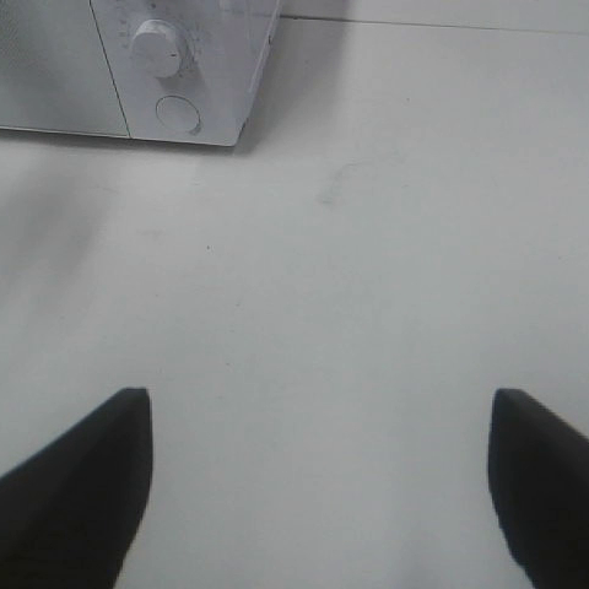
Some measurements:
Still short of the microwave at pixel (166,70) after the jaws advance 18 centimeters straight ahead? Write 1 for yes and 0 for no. 1
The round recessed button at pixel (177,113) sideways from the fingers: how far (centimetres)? 10.9 centimeters left
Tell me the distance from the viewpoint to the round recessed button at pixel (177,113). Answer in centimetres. 49.9 centimeters
